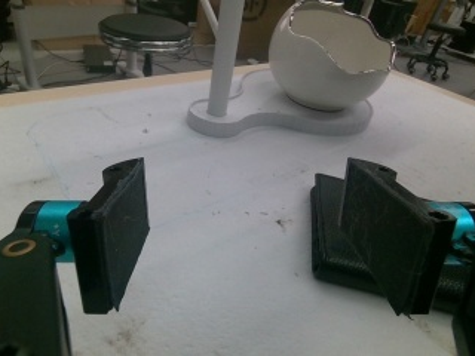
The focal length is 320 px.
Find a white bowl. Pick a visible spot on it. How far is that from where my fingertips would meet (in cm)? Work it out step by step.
Where the fingertips would meet: at (244, 199), depth ≈ 11.4 cm
White bowl: at (328, 68), depth ≈ 31.7 cm
Ahead = object depth − fingertip depth = 31.7 − 11.4 = 20.3 cm
Right of the fingertips ≈ 10.1 cm
Down from the fingertips ≈ -11.5 cm
Total distance = √(ahead² + right² + down²) = √(20.3² + 10.1² + (-11.5)²) = 25.4 cm
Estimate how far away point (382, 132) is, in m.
0.38
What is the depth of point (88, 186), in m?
0.23
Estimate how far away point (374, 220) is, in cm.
9.0
